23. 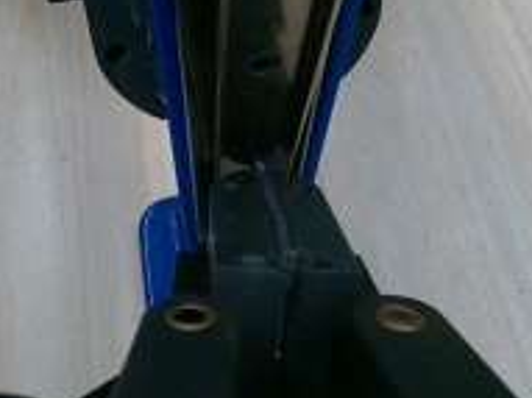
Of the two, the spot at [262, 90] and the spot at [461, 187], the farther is the spot at [461, 187].
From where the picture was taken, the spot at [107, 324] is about 16.4 centimetres away.
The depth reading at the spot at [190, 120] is 8.0 centimetres.
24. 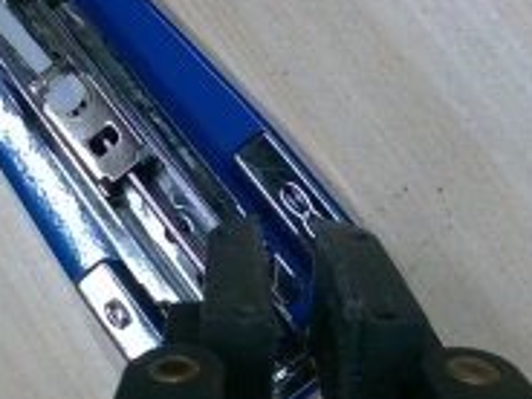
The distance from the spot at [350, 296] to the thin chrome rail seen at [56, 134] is 8.4 centimetres.
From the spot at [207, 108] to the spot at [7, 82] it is 4.5 centimetres.
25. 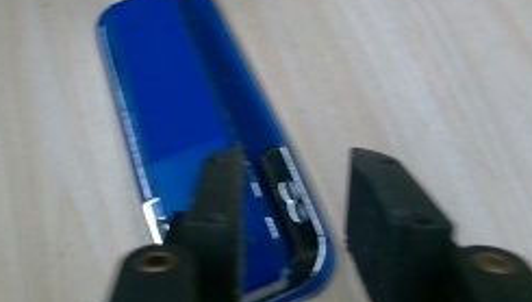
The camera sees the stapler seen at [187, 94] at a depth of 16.6 centimetres.
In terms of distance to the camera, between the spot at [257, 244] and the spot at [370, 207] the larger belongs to the spot at [257, 244].
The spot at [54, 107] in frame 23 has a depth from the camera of 18.4 centimetres.
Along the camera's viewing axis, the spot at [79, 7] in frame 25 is 20.5 centimetres out.
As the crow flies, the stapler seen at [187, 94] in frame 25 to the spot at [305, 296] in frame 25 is 7.9 centimetres.
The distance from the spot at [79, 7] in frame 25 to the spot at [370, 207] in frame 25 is 17.3 centimetres.
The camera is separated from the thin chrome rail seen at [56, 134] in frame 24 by 13.6 centimetres.
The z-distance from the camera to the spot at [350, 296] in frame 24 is 8.1 centimetres.
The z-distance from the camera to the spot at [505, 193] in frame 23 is 18.7 centimetres.
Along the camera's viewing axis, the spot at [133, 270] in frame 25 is 6.8 centimetres out.
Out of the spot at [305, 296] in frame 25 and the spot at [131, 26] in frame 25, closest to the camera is the spot at [305, 296] in frame 25.
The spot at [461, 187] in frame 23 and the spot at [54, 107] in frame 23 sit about 12.7 centimetres from each other.
